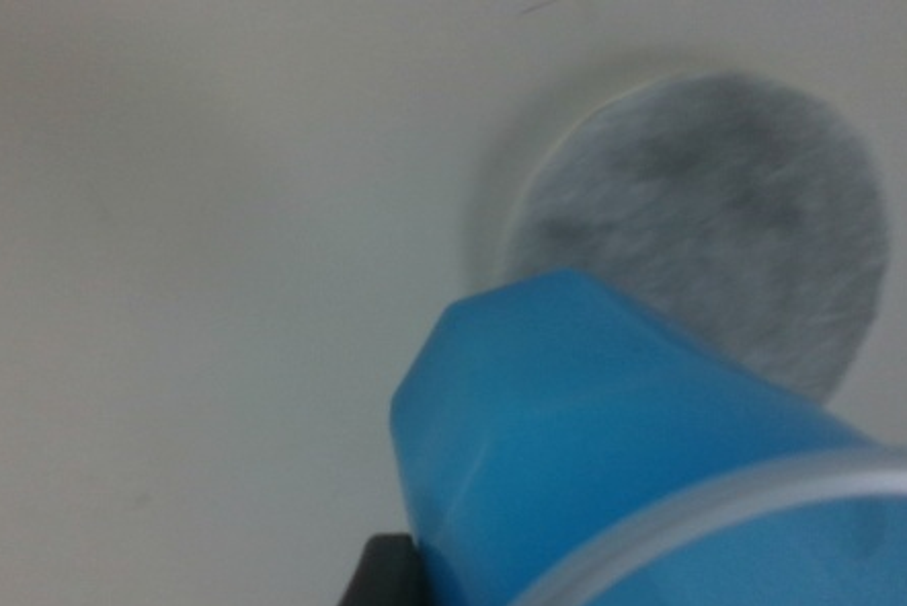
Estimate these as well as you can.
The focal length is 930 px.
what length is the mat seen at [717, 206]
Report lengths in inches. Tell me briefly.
Roughly 3.5 inches at its longest.
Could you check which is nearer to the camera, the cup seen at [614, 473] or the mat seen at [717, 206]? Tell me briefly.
The cup is nearer.
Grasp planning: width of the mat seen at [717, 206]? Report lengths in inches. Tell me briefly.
Somewhere near 2.5 inches.
